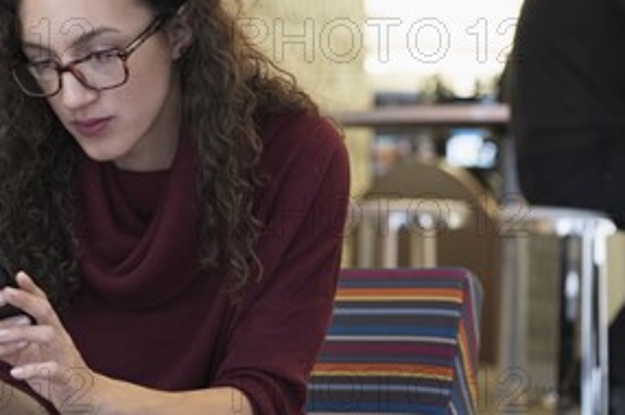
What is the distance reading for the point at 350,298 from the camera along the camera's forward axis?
2.63 metres

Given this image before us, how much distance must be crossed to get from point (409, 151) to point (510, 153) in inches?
212

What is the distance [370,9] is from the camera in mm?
9555

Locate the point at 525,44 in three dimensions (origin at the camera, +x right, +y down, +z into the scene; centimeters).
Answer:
(43, -33, 458)

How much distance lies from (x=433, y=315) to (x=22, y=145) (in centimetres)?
52

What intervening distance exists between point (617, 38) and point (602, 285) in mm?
562

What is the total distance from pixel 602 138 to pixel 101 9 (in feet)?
7.65

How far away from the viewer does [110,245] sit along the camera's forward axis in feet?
7.70

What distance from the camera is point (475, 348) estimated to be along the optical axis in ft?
8.46

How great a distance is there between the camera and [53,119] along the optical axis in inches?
94.5

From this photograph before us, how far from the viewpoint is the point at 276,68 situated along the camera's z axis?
8.03ft

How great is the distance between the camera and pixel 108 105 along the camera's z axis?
2.26 meters

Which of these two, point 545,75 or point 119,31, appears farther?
point 545,75

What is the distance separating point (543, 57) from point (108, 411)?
256 cm

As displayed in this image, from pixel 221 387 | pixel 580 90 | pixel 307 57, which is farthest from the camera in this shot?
pixel 307 57

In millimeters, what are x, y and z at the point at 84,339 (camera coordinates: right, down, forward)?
(-233, 135, 2318)

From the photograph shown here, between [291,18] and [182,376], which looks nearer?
[182,376]

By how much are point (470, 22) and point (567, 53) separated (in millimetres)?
4188

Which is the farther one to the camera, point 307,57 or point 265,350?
point 307,57

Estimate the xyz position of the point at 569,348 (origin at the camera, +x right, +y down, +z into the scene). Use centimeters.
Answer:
(58, 32, 510)

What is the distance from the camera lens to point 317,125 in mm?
2365

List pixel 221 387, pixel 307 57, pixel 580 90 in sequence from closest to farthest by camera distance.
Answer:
pixel 221 387 < pixel 580 90 < pixel 307 57

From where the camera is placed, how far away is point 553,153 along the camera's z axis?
4492 mm
